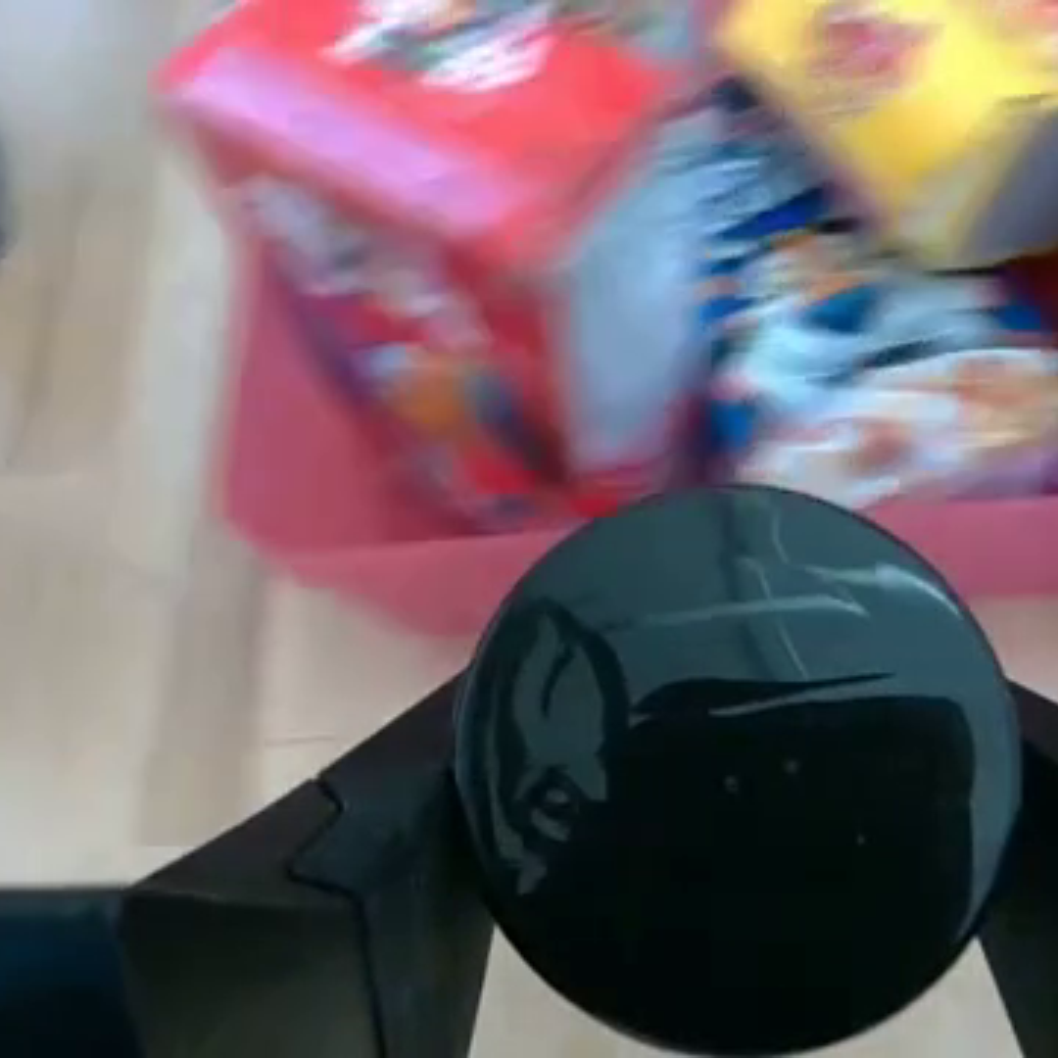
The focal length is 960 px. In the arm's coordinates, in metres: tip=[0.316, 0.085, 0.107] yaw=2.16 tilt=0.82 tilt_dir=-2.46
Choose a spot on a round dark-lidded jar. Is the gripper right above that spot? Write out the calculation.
Round dark-lidded jar: at (736, 771)
Spot straight below the gripper: (713, 696)
Offset right in the image ≈ 0.002 m
Offset up in the image ≈ -0.016 m
Image right, in the arm's axes = (cos(yaw), sin(yaw)) = (cos(2.16), sin(2.16)) = (-0.556, 0.831)
Image up, in the arm's axes = (-sin(yaw), cos(yaw)) = (-0.831, -0.556)
Move = offset right × image right + offset up × image up = 0.002 × (-0.556, 0.831) + (-0.016) × (-0.831, -0.556) = (0.012, 0.011) m
Target = tip + move = (0.316, 0.085) + (0.012, 0.011) = (0.328, 0.096) m
Distance to move = √(0.012² + 0.011²) = 0.016 m
Lined up (within 0.02 m)? 0.016 < 0.02, so yes
